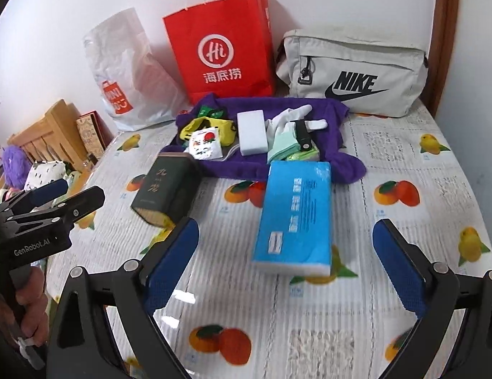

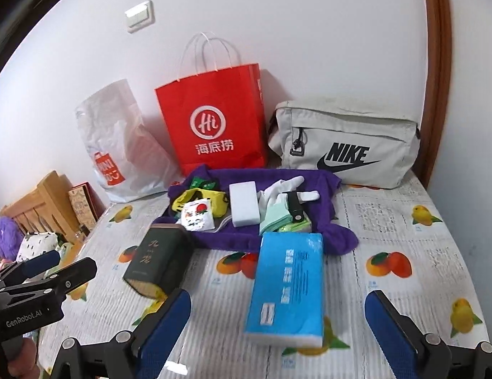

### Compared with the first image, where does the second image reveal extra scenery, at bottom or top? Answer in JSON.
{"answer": "top"}

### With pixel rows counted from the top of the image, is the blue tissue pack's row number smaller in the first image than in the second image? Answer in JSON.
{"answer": "yes"}

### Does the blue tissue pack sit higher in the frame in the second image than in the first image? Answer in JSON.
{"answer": "no"}

